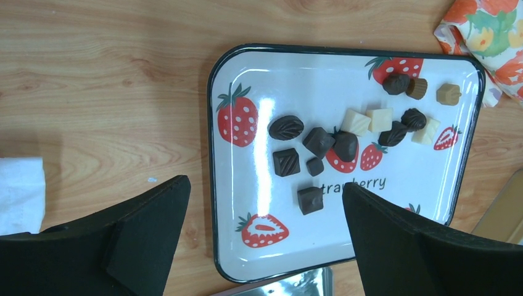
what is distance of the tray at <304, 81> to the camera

The depth is 27.8 cm.

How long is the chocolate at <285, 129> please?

Best guess, 3.7 cm.

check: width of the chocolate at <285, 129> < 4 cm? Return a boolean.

True

